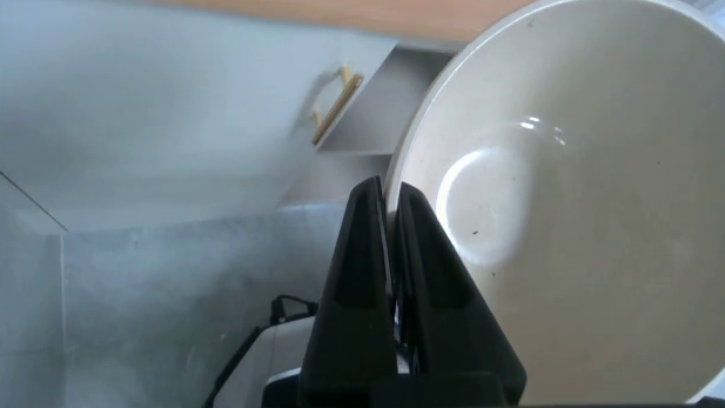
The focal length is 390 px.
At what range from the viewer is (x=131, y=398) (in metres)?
0.779

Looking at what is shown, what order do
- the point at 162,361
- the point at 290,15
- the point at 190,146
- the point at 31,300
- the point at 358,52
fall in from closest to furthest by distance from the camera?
1. the point at 290,15
2. the point at 358,52
3. the point at 190,146
4. the point at 31,300
5. the point at 162,361

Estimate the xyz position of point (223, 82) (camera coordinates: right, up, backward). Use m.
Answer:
(-0.128, 0.112, -0.356)

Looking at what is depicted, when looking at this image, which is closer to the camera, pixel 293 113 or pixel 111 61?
pixel 111 61

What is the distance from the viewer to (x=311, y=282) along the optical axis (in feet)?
3.355

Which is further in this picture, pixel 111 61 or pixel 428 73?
pixel 428 73

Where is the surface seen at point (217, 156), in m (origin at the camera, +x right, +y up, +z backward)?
(-0.197, 0.064, -0.523)

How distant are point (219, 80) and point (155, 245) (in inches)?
26.04

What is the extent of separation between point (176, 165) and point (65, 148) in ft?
0.427

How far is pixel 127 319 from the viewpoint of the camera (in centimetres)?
81.1

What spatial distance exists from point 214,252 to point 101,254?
23.3cm

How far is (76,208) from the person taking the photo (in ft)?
1.988

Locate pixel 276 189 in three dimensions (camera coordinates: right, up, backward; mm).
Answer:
(-164, 27, -734)

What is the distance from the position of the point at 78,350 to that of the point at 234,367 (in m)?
0.345

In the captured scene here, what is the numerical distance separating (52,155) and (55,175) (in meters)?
0.067

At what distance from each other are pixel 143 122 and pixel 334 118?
203 millimetres

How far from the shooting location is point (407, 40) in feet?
1.046

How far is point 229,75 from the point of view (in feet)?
1.139

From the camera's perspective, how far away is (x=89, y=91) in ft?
1.070

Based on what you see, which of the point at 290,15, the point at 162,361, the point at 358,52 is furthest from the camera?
the point at 162,361

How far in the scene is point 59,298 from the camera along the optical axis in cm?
74.5

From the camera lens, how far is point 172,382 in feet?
2.678

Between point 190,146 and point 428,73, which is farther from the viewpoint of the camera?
point 428,73
